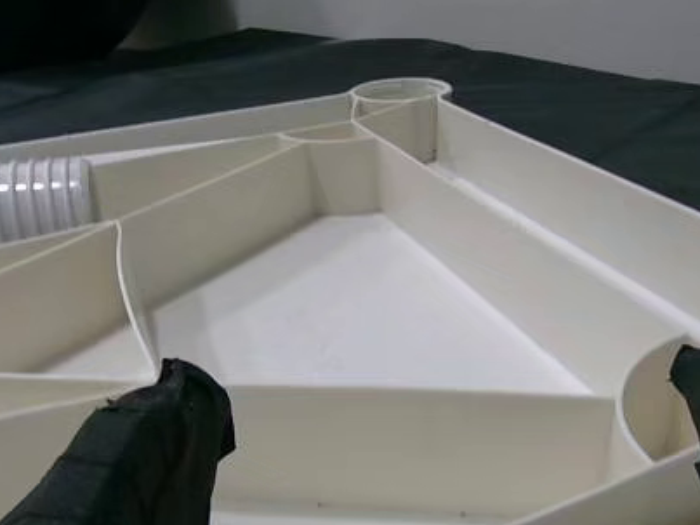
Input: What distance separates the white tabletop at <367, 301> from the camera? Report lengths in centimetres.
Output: It's about 25.2 centimetres away.
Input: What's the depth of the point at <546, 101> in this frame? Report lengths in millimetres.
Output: That's 510 millimetres.
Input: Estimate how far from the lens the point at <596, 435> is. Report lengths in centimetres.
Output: 15.0 centimetres or so.
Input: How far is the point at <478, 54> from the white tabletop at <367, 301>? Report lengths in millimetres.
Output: Just about 471 millimetres.
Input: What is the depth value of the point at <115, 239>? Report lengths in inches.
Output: 9.8 inches, roughly.
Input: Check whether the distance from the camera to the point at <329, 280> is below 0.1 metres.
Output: Nope.
